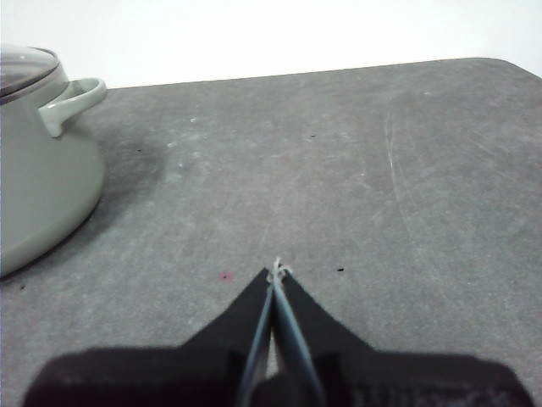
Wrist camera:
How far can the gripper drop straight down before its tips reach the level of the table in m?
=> 0.114 m
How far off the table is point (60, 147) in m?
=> 0.086 m
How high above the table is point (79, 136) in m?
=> 0.084 m
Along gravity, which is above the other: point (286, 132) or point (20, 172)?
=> point (20, 172)
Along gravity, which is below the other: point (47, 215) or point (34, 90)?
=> point (47, 215)
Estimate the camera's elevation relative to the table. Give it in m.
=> 0.210 m
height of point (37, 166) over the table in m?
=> 0.083 m
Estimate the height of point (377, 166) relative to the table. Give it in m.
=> 0.000 m
